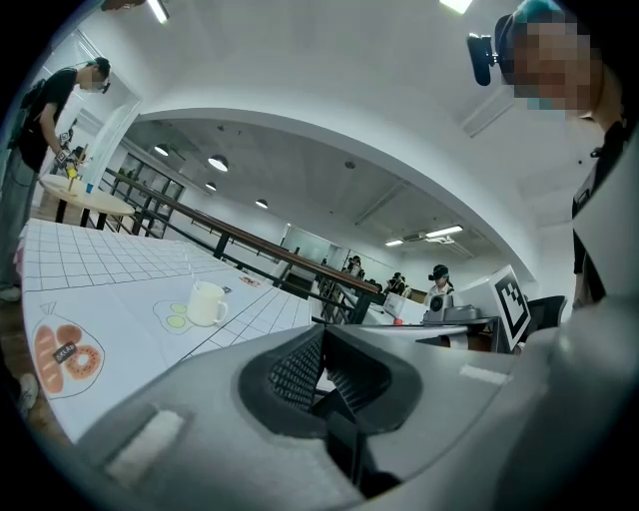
**Question:** Can you tell if the cup located at <208, 302> is closer to the camera than point <388, 344>?
**Answer:** No.

**Question:** Tell me the distance from the camera to point <358, 284>.
**Answer:** 1158mm.

**Question:** From where this photo was taken, how far away is point <194, 345>?
**Answer:** 216mm.

**Question:** Straight-line distance, the cup located at <208, 302> to point <237, 252>?
**Answer:** 6337mm.

**Question:** nearer the camera? point <237, 252> or point <373, 381>
**Answer:** Point <373, 381>.

**Question:** How far off is point <381, 269> from whoever took this picture?
**Answer:** 5210mm.

**Question:** In the actual world, point <381, 269> is how far from point <388, 344>?
**Answer:** 5573mm.

